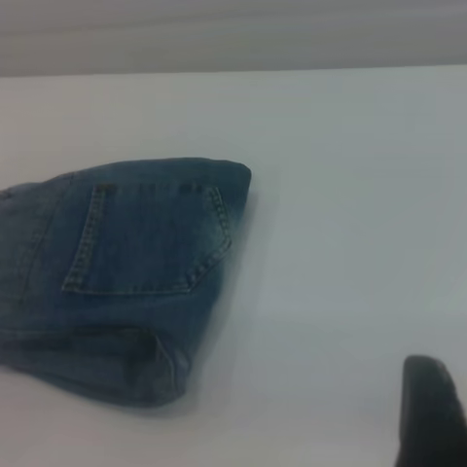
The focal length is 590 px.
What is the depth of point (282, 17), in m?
0.656
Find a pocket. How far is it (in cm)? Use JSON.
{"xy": [154, 237], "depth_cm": 44.3}
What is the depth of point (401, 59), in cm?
68.5
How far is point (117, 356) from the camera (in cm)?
39.2
